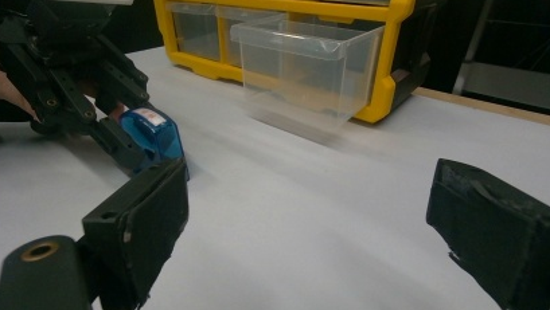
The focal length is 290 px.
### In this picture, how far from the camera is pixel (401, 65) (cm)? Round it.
Estimated at 32 cm.

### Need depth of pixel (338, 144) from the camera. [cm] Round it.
Close to 29 cm.

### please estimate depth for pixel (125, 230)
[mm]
Around 63 mm.

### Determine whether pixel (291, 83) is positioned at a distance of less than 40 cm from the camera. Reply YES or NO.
YES

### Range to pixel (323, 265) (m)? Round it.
It's 0.17 m away.

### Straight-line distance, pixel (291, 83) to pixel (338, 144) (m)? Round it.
It comes to 0.08 m.

